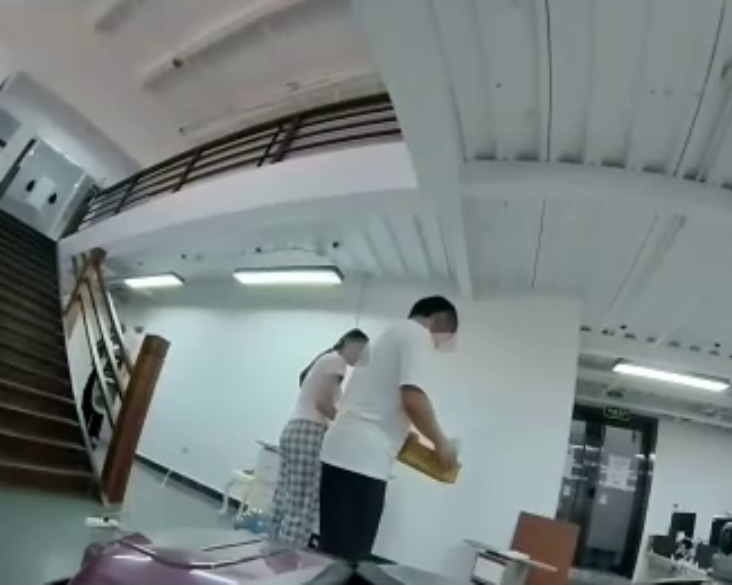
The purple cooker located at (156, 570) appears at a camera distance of 13.0 cm.
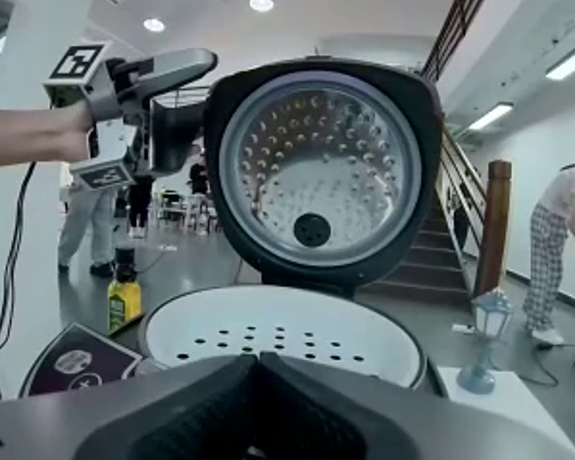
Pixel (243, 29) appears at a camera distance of 656.6 cm.
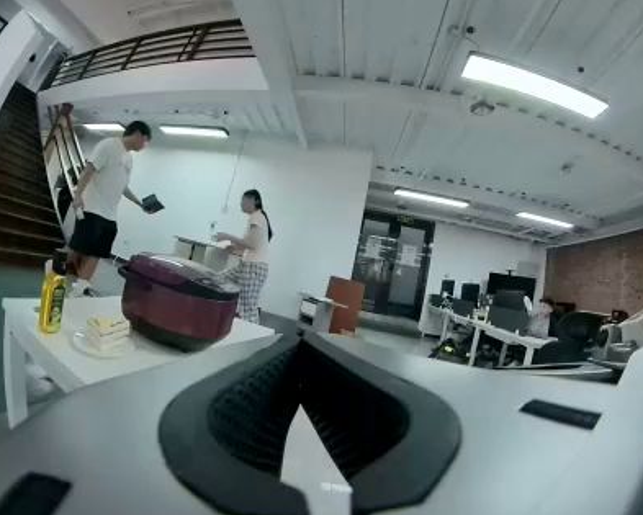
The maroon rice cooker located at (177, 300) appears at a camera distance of 58.1 cm.
